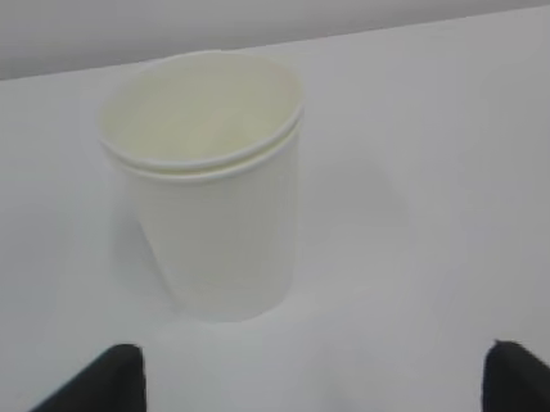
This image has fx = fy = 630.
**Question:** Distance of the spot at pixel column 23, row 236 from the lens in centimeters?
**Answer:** 30.0

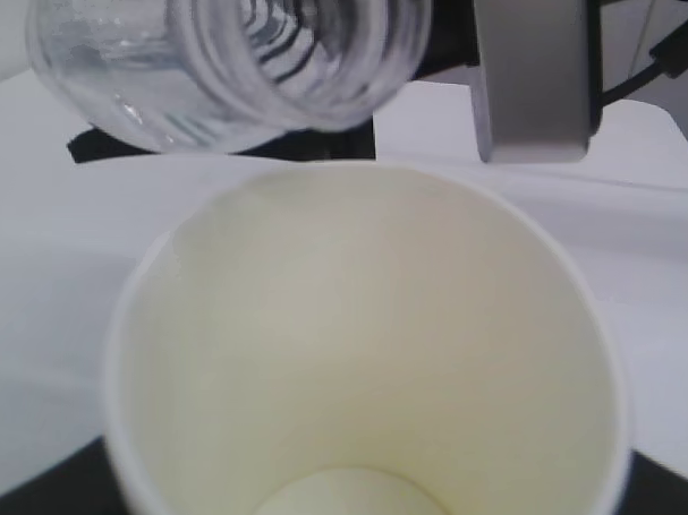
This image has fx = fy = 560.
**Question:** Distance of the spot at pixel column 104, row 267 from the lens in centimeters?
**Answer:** 27.7

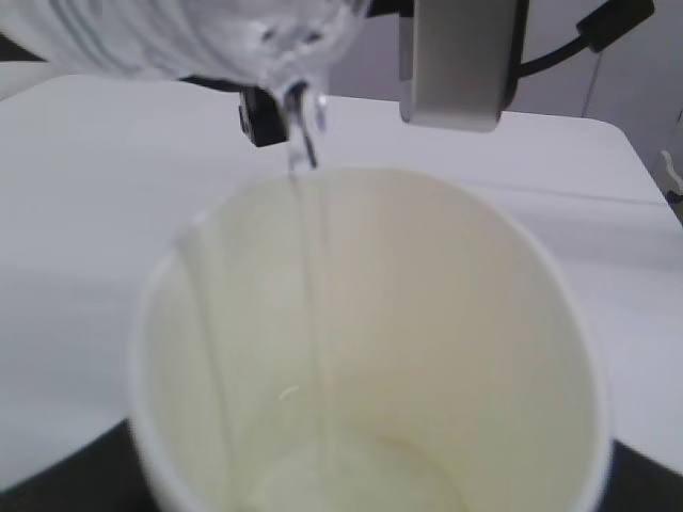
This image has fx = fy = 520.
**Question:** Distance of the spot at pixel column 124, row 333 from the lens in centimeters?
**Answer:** 24.3

